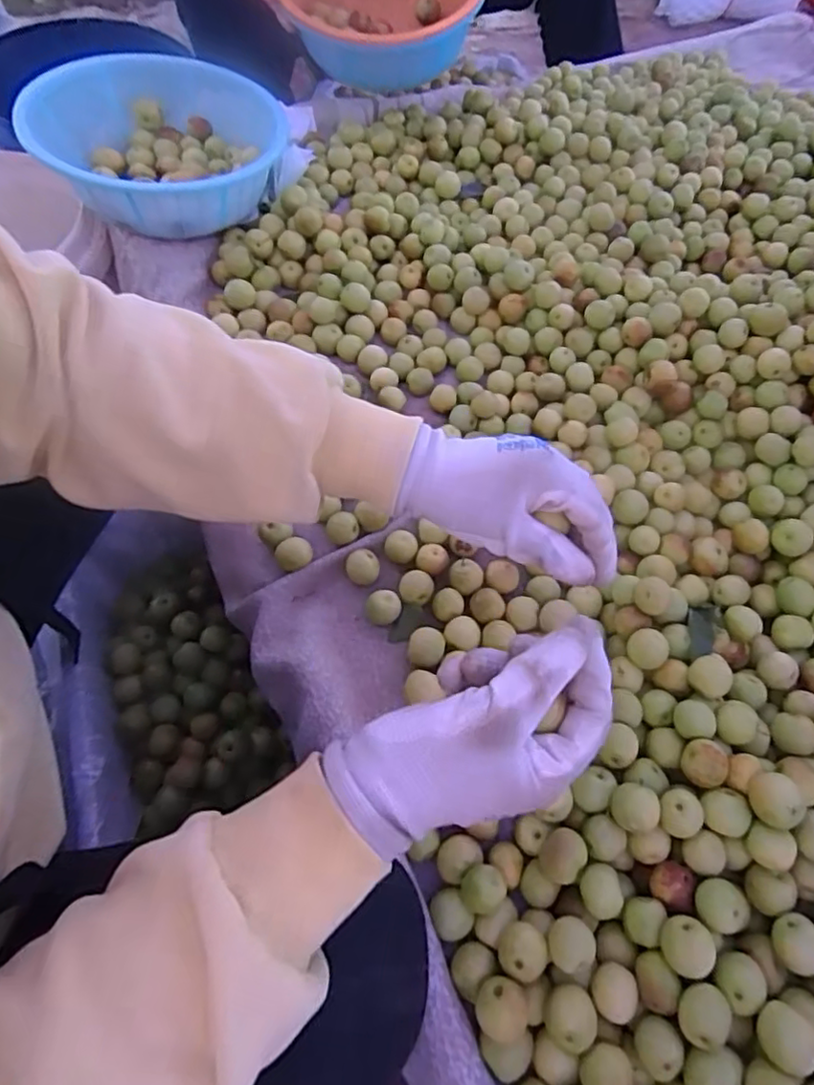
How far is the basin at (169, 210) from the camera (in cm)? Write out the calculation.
Opposite edges: (14, 131), (290, 131)
Actual span: about 32.5 cm
Span in the image = 290 - 14 = 276 px
Focal length: about 620 px
Distance = focal length * actual span / span in the image = 620 * 32.5 / 276 = 73.0 cm
